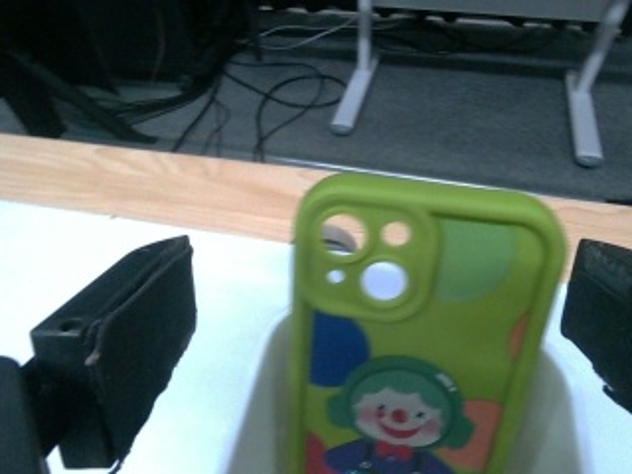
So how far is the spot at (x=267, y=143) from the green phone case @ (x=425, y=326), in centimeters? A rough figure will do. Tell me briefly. Best guess: 133 cm.
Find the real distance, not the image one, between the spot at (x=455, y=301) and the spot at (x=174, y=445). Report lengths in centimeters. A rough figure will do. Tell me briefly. Somewhere around 16 cm.
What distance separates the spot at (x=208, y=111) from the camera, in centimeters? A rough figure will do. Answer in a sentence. The spot at (x=208, y=111) sits about 153 cm away.
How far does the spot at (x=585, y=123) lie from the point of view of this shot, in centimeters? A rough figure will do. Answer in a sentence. The camera is 130 cm from the spot at (x=585, y=123).
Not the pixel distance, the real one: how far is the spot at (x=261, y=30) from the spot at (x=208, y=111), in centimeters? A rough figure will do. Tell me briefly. Close to 62 cm.
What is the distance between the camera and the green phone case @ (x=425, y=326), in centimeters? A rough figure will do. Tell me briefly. Roughly 13 cm from the viewpoint.
